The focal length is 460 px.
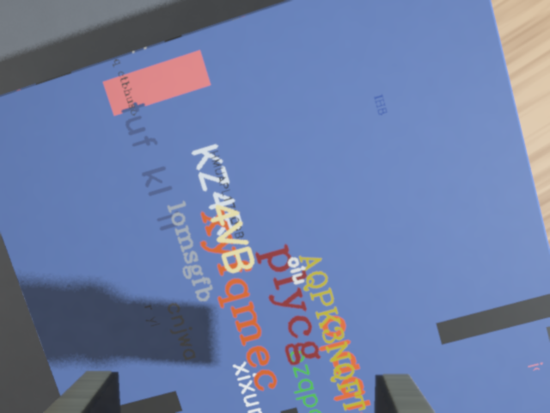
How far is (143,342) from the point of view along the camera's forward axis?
15.4 centimetres

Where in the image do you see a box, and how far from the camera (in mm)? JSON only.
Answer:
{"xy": [286, 214], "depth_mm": 146}

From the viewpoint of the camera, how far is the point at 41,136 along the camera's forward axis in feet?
0.484

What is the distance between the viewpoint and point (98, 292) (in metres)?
0.153

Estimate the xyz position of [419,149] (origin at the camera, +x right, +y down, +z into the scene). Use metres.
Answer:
(0.044, -0.017, 0.142)

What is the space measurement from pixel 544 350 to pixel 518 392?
16 mm

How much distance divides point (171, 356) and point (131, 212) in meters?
0.050

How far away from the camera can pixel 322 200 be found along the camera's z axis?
5.72 inches

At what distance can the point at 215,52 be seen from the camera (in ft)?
0.464

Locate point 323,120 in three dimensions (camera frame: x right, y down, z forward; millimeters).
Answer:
(15, -26, 142)

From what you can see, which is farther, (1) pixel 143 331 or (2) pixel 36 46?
(2) pixel 36 46

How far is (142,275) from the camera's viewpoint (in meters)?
0.152

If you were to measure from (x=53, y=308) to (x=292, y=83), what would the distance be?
107mm

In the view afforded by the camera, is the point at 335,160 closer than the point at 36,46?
Yes

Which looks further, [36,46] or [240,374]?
[36,46]

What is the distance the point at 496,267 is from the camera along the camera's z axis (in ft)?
0.475

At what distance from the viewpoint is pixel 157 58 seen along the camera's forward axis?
14.3 centimetres

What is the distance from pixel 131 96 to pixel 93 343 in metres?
0.082
